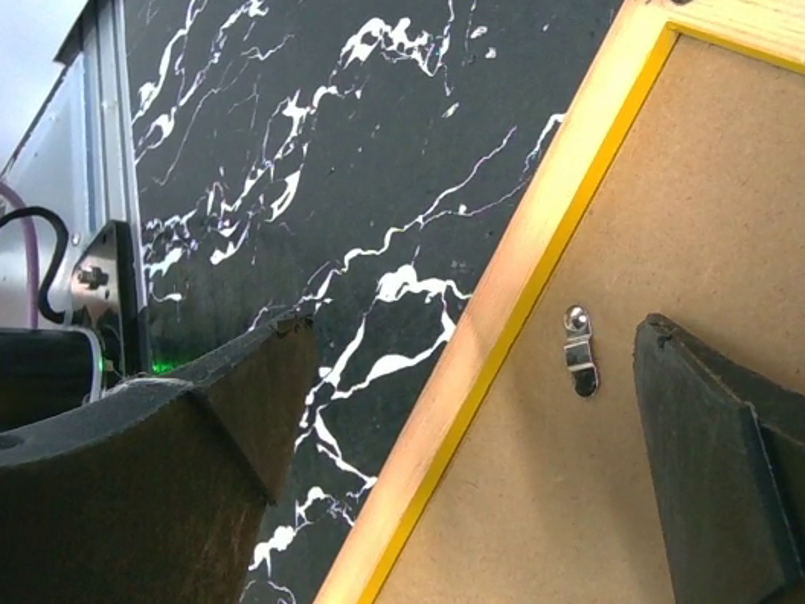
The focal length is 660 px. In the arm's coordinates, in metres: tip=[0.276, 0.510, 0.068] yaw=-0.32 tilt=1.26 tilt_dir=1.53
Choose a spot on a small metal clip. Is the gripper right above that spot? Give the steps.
Small metal clip: pixel (580, 363)
Going straight down, the gripper lands at: (557, 342)
Error right in the picture ≈ 0.007 m
Error up in the picture ≈ -0.006 m
Picture right, in the arm's axes = (cos(yaw), sin(yaw)) = (cos(-0.32), sin(-0.32)) = (0.949, -0.315)
Picture up, in the arm's axes = (-sin(yaw), cos(yaw)) = (0.315, 0.949)
Move = error right · picture right + error up · picture up = 0.007 · (0.949, -0.315) + (-0.006) · (0.315, 0.949) = (0.005, -0.008) m
New position = tip + move = (0.276, 0.510) + (0.005, -0.008) = (0.281, 0.502) m
Length of the move = √(0.005² + (-0.008)²) = 0.009 m
Lined up (within 0.02 m)? 0.009 < 0.02, so yes
